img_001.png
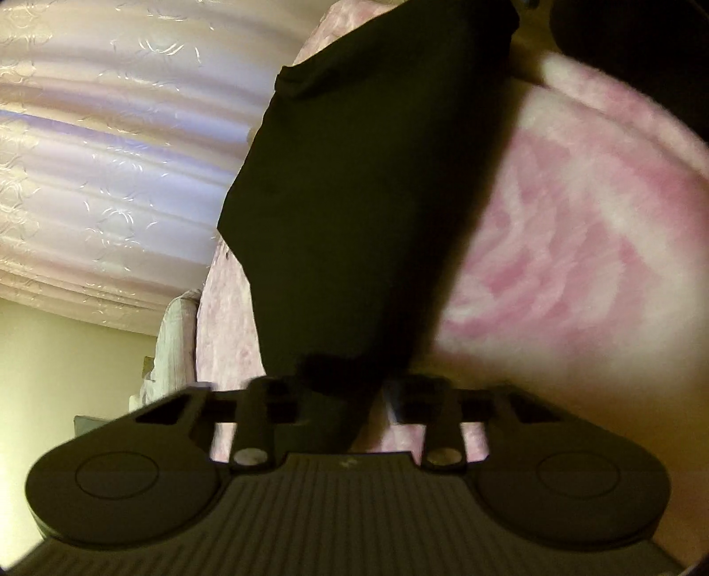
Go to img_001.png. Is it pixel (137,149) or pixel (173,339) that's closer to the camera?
pixel (173,339)
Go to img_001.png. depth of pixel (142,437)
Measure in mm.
59
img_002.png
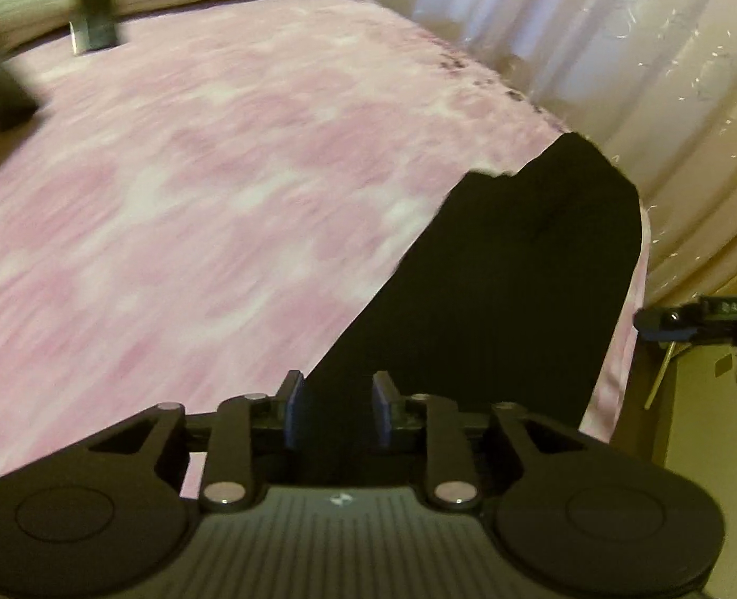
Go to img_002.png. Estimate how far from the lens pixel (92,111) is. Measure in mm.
319
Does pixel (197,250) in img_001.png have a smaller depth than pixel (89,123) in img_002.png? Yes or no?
No
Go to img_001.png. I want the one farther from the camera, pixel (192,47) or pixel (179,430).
pixel (192,47)
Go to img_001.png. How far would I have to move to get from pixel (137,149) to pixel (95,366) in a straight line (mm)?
1595
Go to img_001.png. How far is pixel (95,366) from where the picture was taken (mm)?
1781
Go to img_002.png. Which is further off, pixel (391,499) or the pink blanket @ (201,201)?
pink blanket @ (201,201)
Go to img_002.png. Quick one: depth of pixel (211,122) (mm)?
365
